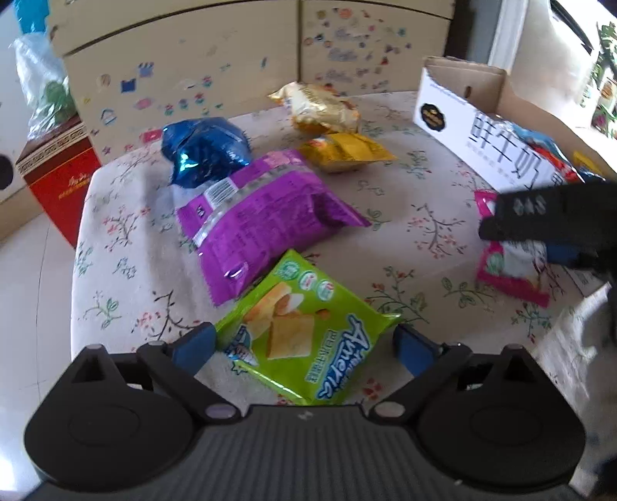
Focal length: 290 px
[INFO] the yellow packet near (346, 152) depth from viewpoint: 8.8 inches.
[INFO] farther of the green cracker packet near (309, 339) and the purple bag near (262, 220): The purple bag.
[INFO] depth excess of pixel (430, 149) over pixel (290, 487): 9.2 inches.
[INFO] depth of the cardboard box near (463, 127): 9.3 inches.
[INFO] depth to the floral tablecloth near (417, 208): 8.4 inches.
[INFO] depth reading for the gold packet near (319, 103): 9.8 inches.
